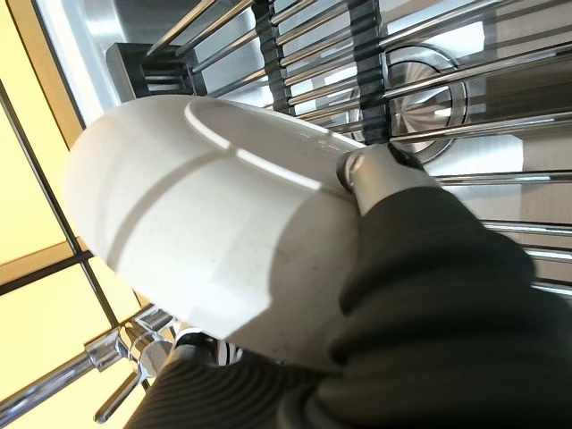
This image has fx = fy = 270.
depth from camera for the surface at (x=307, y=262)
Answer:
About 0.075 m.
depth from camera for the surface at (x=324, y=238)
Answer:
About 0.077 m.
depth from camera for the surface at (x=14, y=104)
Answer:
About 0.301 m.
